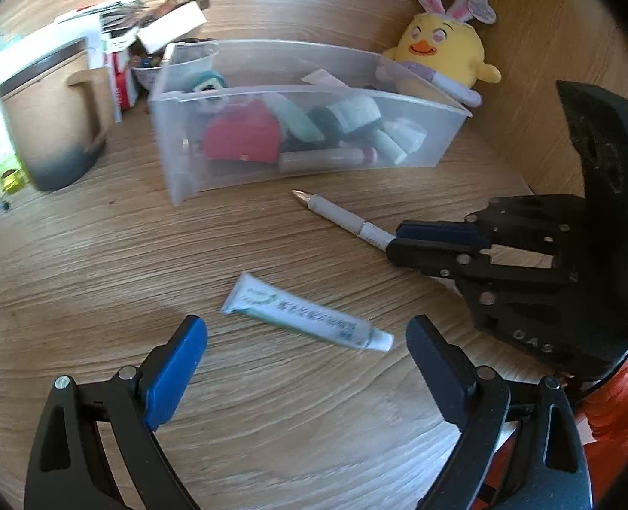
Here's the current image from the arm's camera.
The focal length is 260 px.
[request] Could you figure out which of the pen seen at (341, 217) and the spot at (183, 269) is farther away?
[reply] The pen seen at (341, 217)
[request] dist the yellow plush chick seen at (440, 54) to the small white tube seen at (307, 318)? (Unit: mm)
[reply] Approx. 387 mm
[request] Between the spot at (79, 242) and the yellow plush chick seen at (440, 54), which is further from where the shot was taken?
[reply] The yellow plush chick seen at (440, 54)
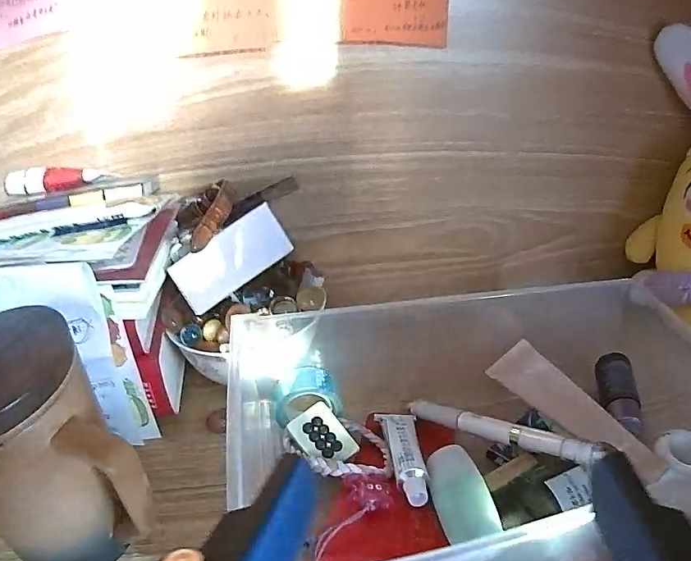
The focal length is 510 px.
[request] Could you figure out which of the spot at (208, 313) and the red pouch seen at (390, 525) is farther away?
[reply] The spot at (208, 313)
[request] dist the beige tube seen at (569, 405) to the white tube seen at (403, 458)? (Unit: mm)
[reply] Approx. 103 mm
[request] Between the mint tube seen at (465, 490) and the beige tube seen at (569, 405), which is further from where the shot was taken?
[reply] The beige tube
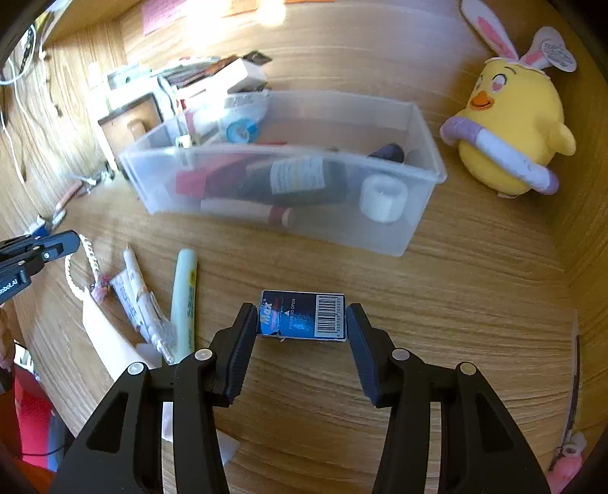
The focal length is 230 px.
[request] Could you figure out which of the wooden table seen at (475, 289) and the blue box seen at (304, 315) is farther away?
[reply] The wooden table
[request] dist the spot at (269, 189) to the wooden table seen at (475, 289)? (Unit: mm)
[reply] Approx. 166 mm
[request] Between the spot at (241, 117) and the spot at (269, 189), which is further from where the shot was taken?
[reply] The spot at (241, 117)
